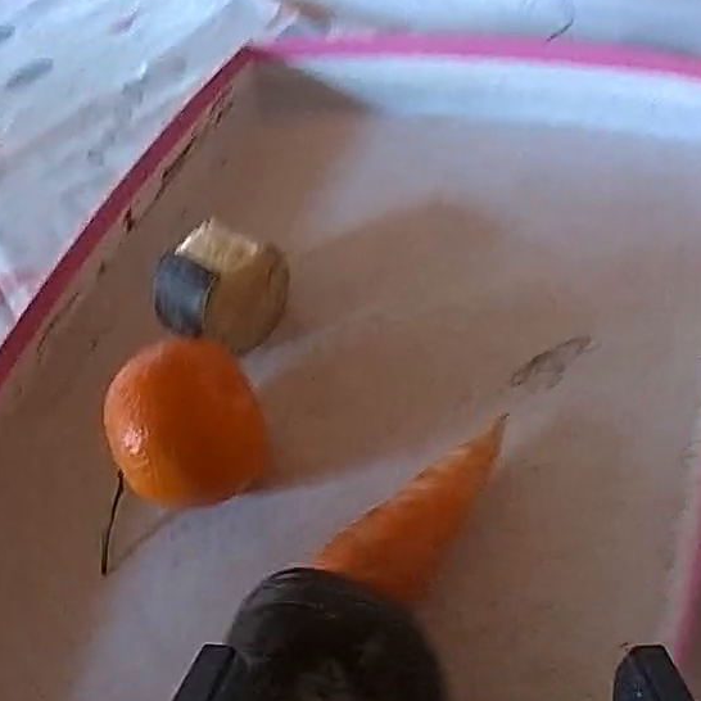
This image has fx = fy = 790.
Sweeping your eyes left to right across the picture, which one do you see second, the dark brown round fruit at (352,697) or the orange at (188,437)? the dark brown round fruit
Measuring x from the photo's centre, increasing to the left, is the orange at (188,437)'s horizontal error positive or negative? positive
